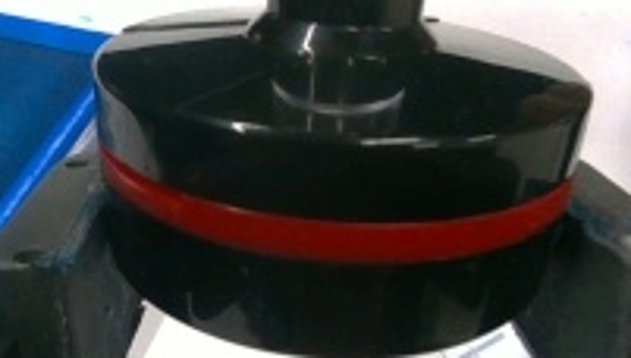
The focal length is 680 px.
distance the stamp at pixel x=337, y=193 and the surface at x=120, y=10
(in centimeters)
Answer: ~19.7 cm
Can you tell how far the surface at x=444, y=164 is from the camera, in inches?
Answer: ~2.7 in
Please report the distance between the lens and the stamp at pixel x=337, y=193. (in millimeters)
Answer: ~67 mm
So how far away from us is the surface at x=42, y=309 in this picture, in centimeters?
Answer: ~6.9 cm
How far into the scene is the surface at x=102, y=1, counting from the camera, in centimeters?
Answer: ~24.5 cm
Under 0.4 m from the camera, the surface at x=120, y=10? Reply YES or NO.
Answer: YES
